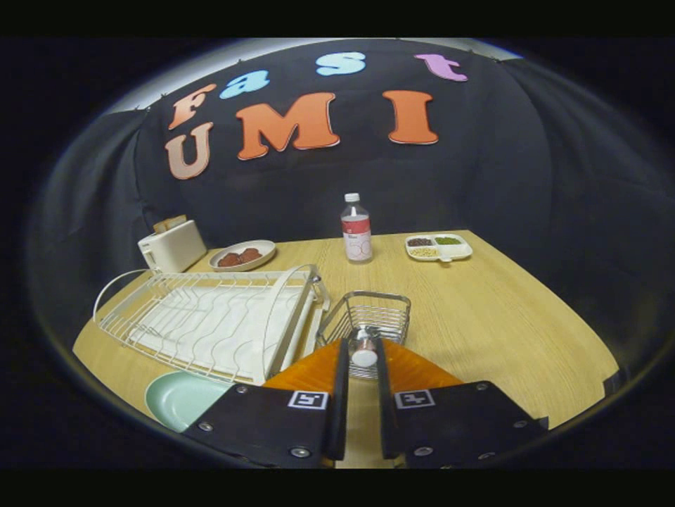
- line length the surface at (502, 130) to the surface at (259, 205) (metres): 0.87
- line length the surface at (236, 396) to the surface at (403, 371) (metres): 0.08
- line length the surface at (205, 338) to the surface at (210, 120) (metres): 0.80
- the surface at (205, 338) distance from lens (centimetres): 28
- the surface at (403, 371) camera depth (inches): 4
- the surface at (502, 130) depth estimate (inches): 20
